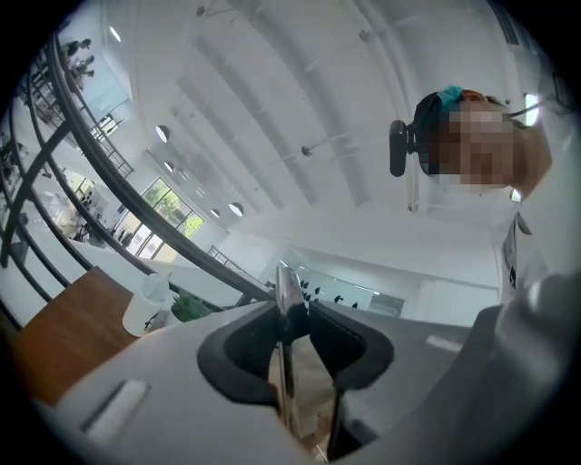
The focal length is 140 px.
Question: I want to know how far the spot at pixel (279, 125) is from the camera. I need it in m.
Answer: 2.577

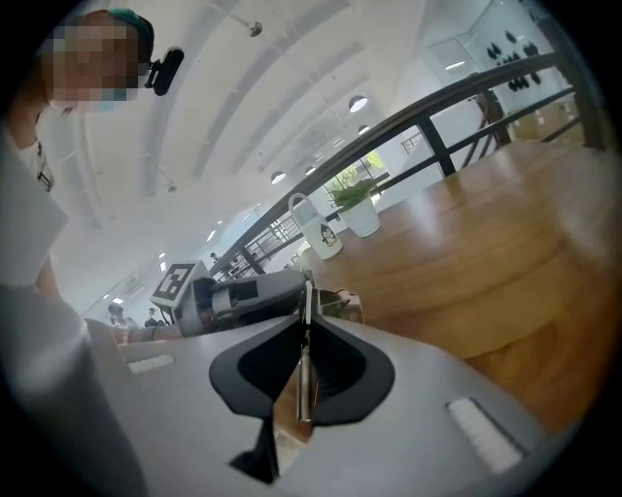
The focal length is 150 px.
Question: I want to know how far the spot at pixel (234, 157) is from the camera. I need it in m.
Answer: 3.832

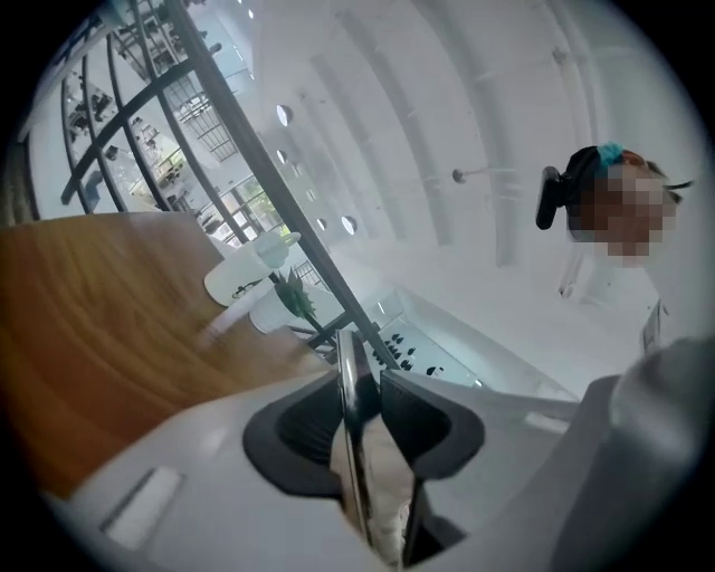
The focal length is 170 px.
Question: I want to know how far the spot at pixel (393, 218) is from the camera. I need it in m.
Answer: 4.270

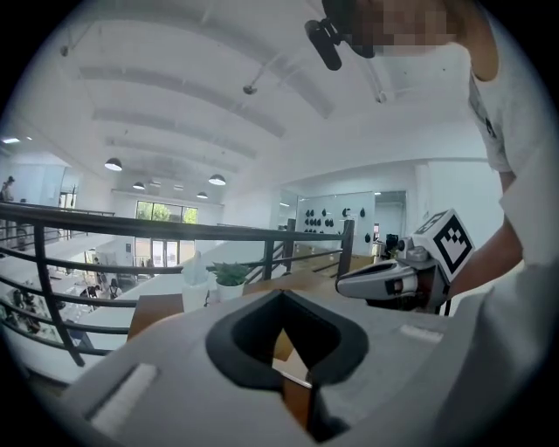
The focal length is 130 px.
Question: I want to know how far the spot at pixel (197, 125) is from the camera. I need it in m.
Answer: 2.727

